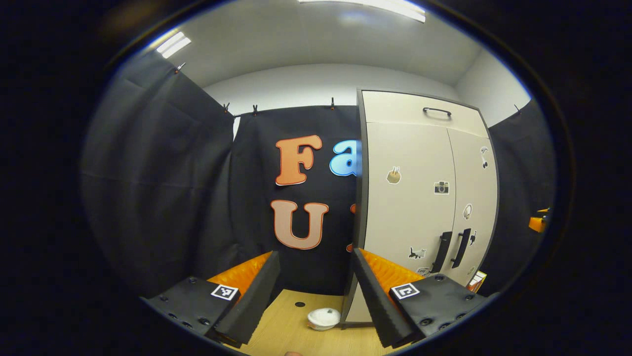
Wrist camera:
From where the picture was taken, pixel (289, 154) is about 94.7 centimetres away.
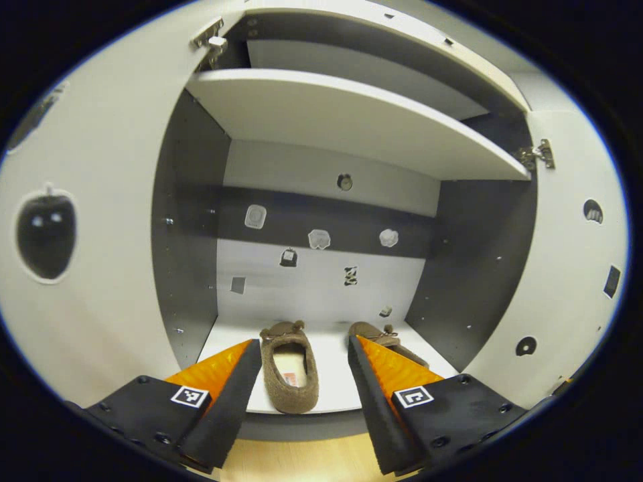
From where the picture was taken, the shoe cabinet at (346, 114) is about 24.1 centimetres away.
